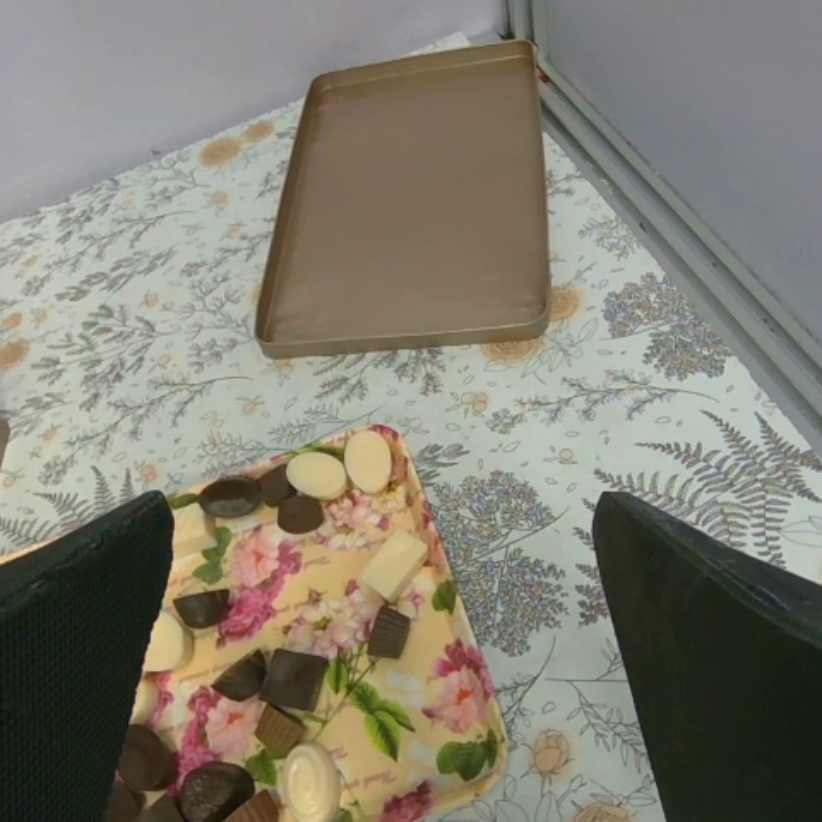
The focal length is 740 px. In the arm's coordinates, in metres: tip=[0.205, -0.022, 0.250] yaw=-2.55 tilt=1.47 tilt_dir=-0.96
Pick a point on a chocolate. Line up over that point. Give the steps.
Chocolate: pixel (298, 668)
Spot straight below the gripper: (497, 736)
Error right in the image ≈ -0.095 m
Error up in the image ≈ 0.034 m
Image right, in the arm's axes = (cos(yaw), sin(yaw)) = (cos(-2.55), sin(-2.55)) = (-0.830, -0.558)
Image up, in the arm's axes = (-sin(yaw), cos(yaw)) = (0.558, -0.830)
Move = error right · image right + error up · image up = -0.095 · (-0.830, -0.558) + 0.034 · (0.558, -0.830) = (0.098, 0.025) m
Goal = tip + move = (0.205, -0.022) + (0.098, 0.025) = (0.303, 0.003) m
Length of the move = √(0.098² + 0.025²) = 0.101 m
Already lined up (within 0.02 m)? 0.101 ≥ 0.02, so no
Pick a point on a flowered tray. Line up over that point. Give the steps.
Flowered tray: pixel (405, 723)
Spot straight below the gripper: (497, 736)
Error right in the image ≈ -0.046 m
Error up in the image ≈ 0.009 m
Image right, in the arm's axes = (cos(yaw), sin(yaw)) = (cos(-2.55), sin(-2.55)) = (-0.830, -0.558)
Image up, in the arm's axes = (-sin(yaw), cos(yaw)) = (0.558, -0.830)
Move = error right · image right + error up · image up = -0.046 · (-0.830, -0.558) + 0.009 · (0.558, -0.830) = (0.043, 0.018) m
Goal = tip + move = (0.205, -0.022) + (0.043, 0.018) = (0.248, -0.004) m
Length of the move = √(0.043² + 0.018²) = 0.047 m
Already lined up (within 0.02 m)? 0.047 ≥ 0.02, so no
